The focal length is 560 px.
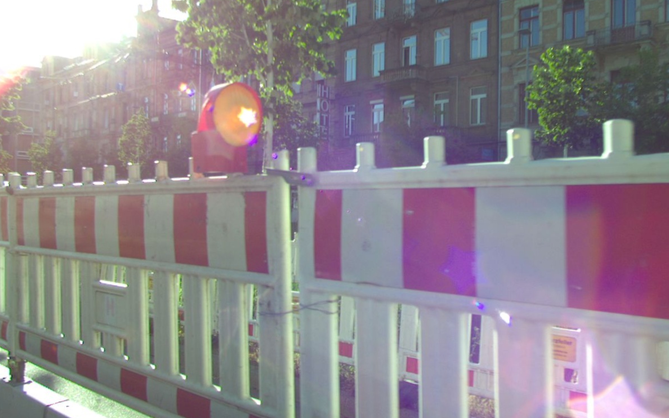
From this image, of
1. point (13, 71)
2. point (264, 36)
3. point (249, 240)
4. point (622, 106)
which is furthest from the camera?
point (622, 106)

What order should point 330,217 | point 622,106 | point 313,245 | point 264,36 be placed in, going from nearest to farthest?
point 264,36 < point 313,245 < point 622,106 < point 330,217

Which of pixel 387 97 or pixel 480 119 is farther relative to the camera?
pixel 387 97

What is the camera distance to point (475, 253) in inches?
531

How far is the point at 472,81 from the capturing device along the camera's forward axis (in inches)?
1233

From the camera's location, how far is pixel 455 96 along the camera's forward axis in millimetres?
32064

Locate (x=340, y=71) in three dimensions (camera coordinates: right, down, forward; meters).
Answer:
(0.08, -1.60, 6.65)

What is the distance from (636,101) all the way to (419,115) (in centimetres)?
940

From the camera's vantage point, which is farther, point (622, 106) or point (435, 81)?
point (435, 81)

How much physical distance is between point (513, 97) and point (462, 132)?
3360 mm

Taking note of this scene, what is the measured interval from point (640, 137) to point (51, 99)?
218ft

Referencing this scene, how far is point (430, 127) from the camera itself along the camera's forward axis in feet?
91.9

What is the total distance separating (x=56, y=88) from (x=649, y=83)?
6555 centimetres

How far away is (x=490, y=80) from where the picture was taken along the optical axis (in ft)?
100

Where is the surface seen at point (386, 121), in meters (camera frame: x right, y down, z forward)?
(2.66, -4.38, 28.76)

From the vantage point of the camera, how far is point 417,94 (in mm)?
32886

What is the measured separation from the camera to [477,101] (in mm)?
31212

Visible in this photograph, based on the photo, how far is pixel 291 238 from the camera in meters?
18.4

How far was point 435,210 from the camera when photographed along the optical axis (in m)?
33.2

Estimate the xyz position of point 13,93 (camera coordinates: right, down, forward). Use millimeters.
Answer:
(-7303, -2556, 12651)

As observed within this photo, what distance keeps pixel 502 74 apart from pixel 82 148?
39.6 m

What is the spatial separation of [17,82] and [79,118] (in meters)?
54.8

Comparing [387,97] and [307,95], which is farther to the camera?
[307,95]
